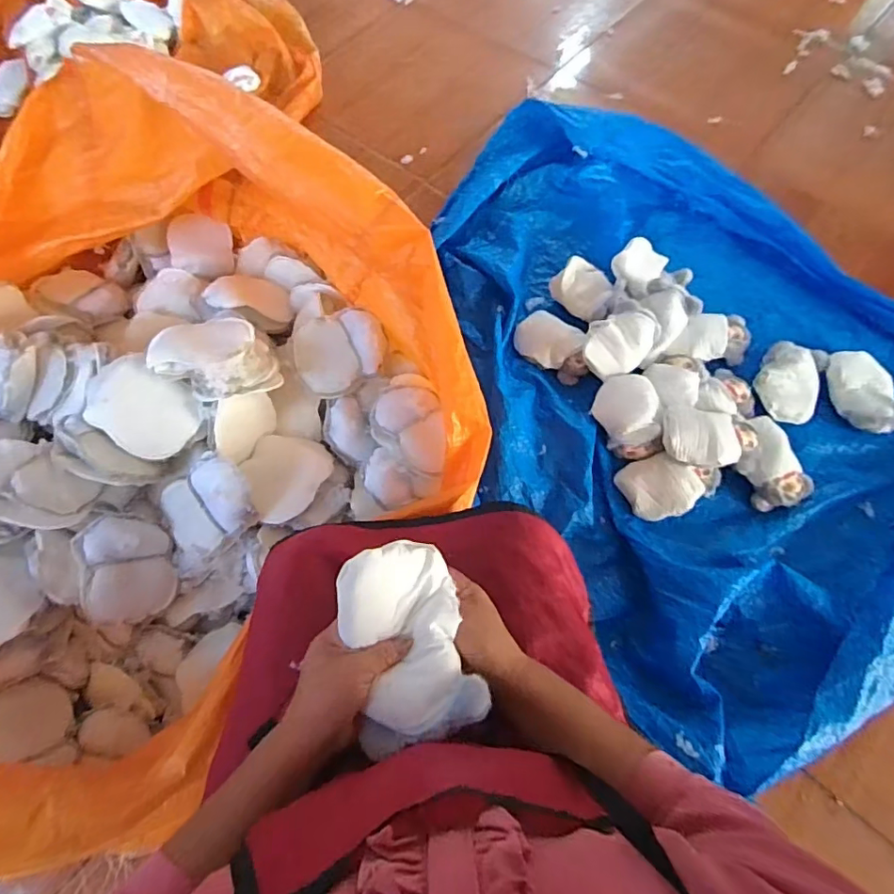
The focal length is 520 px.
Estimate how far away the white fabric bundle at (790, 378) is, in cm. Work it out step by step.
Opposite edges: (786, 341), (786, 424)
True span ≈ 17.1 cm
Span in the image = 424 − 341 = 83 px
Depth = focal length × true span ÷ span in the image = 520 × 17.1 ÷ 83 = 107.1 cm
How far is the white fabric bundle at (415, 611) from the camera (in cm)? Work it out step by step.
Opposite edges: (372, 548), (435, 740)
True span ≈ 18.2 cm
Span in the image = √((435 − 372)² + (740 − 548)²) = 202 px
Depth = focal length × true span ÷ span in the image = 520 × 18.2 ÷ 202 = 46.9 cm
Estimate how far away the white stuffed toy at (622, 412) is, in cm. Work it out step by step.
Opposite edges: (626, 374), (626, 460)
True span ≈ 17.1 cm
Span in the image = 460 − 374 = 86 px
Depth = focal length × true span ÷ span in the image = 520 × 17.1 ÷ 86 = 103.4 cm
